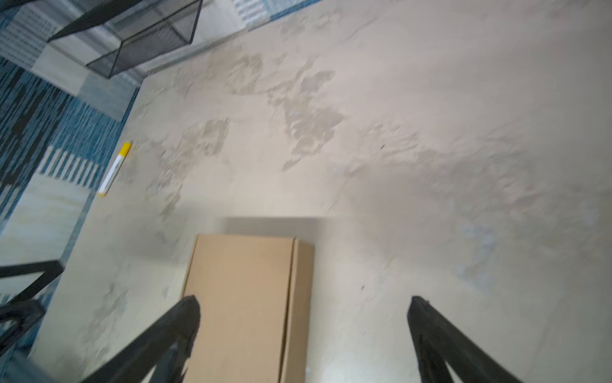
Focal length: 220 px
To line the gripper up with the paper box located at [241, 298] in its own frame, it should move 0.06 m left and 0.11 m down.
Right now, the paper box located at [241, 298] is 0.16 m from the gripper tips.
